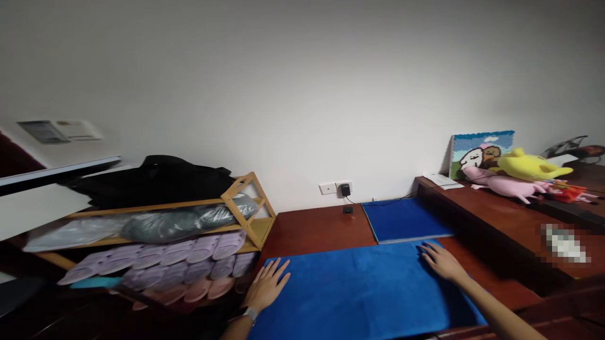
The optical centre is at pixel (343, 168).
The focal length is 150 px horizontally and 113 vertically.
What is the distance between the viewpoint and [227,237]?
68.6 cm

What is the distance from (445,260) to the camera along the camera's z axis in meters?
0.487

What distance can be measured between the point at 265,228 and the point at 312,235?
26.0cm

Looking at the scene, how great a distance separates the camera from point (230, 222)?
571 mm

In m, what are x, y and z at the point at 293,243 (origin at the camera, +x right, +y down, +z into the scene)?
(-0.217, 0.431, 0.659)

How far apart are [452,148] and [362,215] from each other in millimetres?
641

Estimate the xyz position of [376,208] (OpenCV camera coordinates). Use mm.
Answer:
(181, 288, 824)

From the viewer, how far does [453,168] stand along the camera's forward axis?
0.803 m

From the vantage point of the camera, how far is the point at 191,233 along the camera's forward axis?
567 millimetres

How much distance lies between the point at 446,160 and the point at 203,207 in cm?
114.6

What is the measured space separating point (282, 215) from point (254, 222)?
141 millimetres

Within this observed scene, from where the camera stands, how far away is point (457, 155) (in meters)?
0.773

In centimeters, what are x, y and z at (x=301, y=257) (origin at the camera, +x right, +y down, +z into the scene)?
(-16.2, 45.5, 59.0)

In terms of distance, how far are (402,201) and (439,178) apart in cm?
25.8

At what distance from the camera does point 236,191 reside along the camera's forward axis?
1.806 ft

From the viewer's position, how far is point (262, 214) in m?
0.844

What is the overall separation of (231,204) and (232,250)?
33.8cm

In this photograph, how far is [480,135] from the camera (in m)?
0.746
